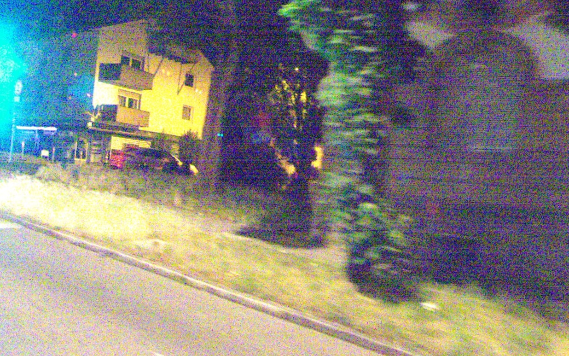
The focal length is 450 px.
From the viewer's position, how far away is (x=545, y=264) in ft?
21.3

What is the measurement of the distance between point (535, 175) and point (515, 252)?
1.17 meters

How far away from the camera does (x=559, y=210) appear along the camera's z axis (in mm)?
6457

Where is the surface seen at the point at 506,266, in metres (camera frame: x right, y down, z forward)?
(3.45, 1.32, 6.77)

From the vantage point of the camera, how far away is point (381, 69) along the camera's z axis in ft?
17.1

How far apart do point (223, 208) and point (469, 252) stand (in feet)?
21.3

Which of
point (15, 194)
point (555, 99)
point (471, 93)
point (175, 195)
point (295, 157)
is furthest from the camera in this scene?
point (295, 157)

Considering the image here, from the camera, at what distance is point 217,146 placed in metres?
14.0

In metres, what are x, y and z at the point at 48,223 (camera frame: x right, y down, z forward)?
(-3.82, 0.71, 7.80)

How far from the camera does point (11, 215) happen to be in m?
8.30

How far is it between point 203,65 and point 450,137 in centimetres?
3458

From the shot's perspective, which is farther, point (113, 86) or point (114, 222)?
point (113, 86)

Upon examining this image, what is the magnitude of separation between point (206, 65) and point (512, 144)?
117 ft

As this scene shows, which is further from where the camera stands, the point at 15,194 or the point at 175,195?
the point at 175,195

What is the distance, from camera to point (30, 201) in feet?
29.6

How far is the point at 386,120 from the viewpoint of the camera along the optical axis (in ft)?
17.6

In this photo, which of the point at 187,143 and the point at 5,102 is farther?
the point at 5,102

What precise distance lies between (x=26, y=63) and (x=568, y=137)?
1584 inches

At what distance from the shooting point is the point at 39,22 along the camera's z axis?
125 ft

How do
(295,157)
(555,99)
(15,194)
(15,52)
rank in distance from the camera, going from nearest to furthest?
1. (555,99)
2. (15,194)
3. (295,157)
4. (15,52)

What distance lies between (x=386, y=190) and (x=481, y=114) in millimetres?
2962

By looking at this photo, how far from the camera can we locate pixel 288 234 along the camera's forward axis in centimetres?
945

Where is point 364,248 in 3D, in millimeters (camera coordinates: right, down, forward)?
(912, 772, 5113)
